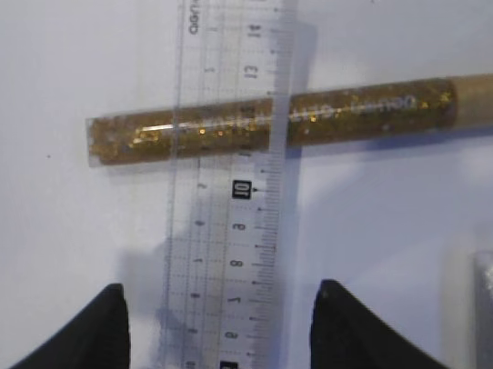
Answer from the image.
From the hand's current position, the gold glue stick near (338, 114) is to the right.
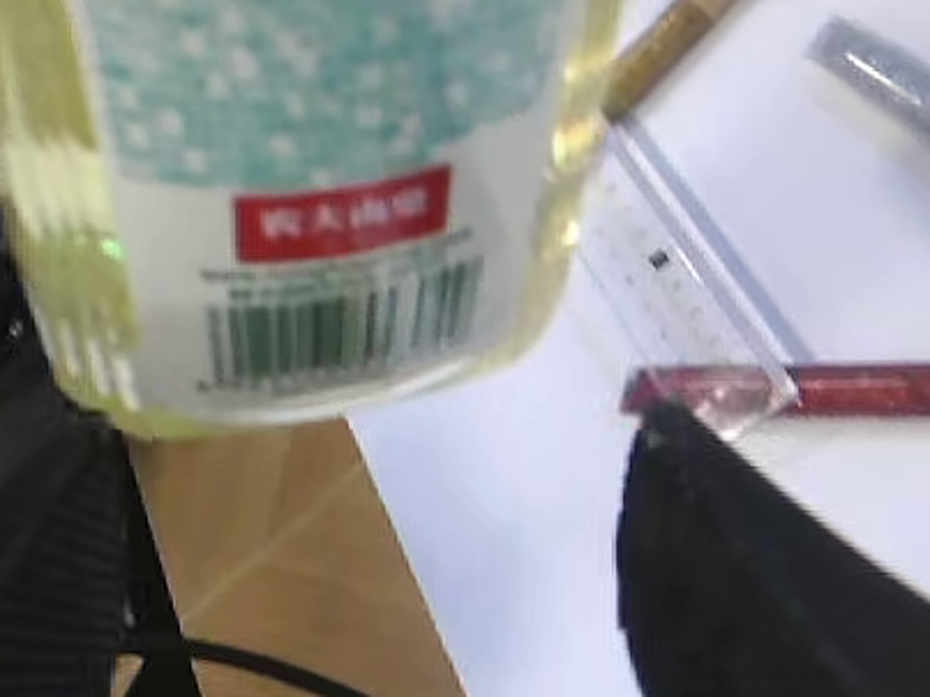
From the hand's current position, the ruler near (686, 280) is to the right.
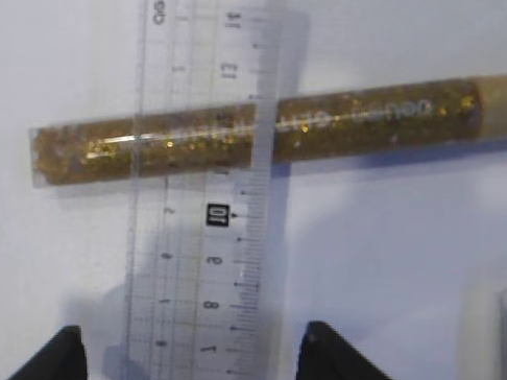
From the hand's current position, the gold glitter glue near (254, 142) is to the right.
